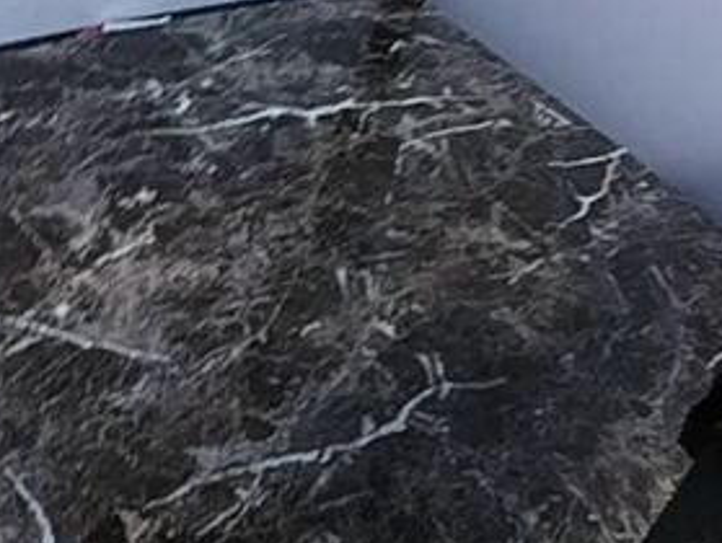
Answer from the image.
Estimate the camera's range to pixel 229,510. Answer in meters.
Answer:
0.391 m
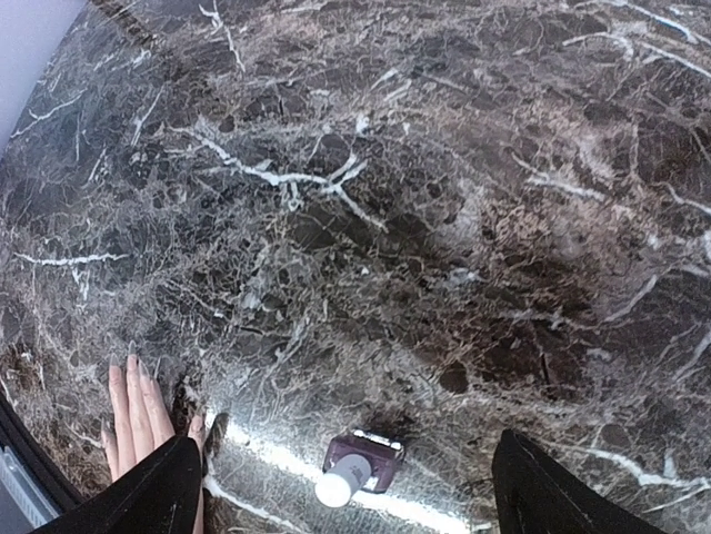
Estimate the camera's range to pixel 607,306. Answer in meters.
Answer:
0.172 m
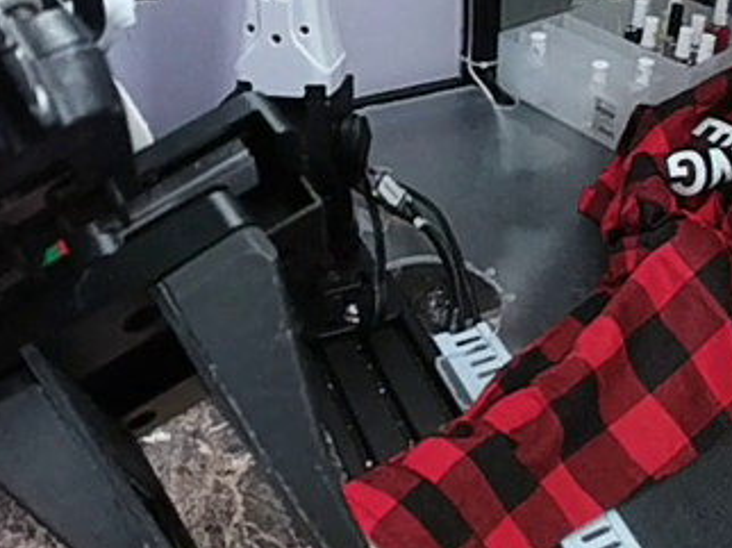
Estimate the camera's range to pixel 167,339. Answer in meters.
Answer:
0.153 m
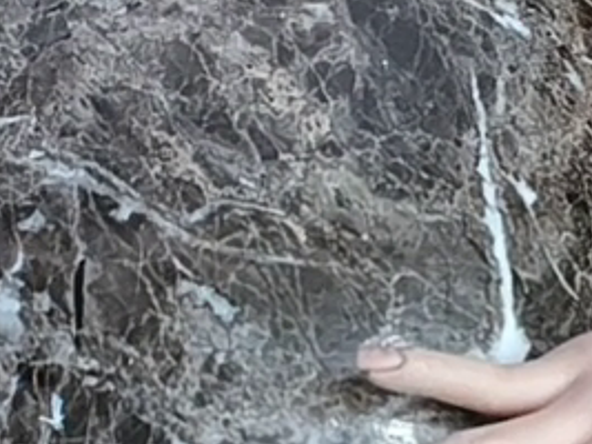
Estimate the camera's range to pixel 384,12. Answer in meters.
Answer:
0.251 m
